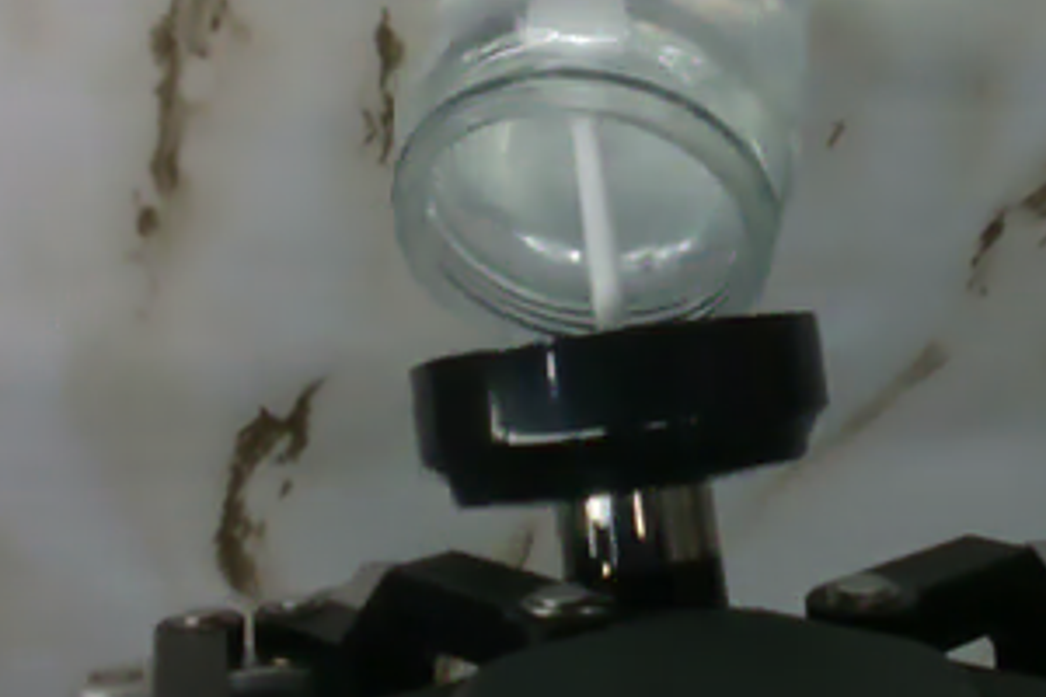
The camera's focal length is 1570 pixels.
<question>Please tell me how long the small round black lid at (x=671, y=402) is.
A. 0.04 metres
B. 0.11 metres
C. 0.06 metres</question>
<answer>C</answer>
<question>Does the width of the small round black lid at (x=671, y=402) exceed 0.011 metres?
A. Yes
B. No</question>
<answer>A</answer>
